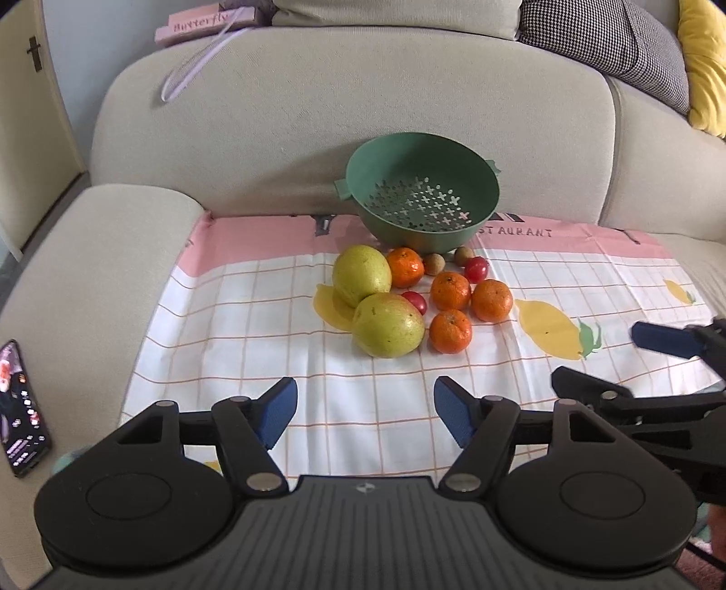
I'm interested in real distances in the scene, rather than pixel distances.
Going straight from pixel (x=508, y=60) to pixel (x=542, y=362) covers 46.9 centimeters.
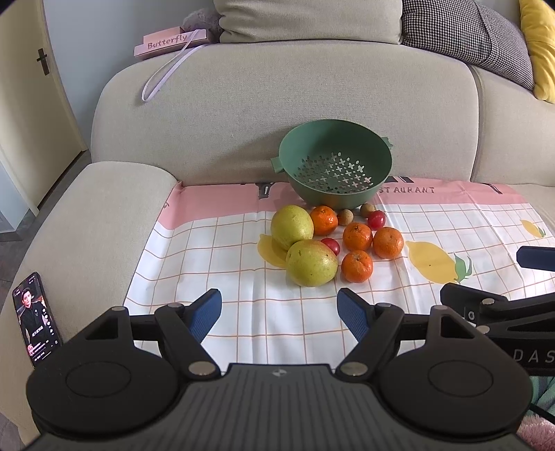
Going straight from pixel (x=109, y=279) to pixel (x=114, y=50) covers 69.2 centimeters.
